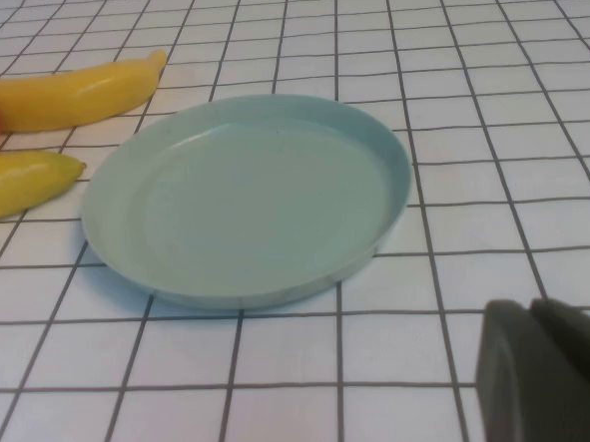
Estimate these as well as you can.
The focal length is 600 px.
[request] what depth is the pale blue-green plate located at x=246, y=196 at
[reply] Around 38 centimetres
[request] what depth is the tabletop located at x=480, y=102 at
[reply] Around 44 centimetres
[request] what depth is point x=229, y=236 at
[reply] Around 35 centimetres
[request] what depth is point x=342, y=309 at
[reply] Around 30 centimetres
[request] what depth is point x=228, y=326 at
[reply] Around 30 centimetres
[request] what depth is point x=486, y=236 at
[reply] Around 33 centimetres
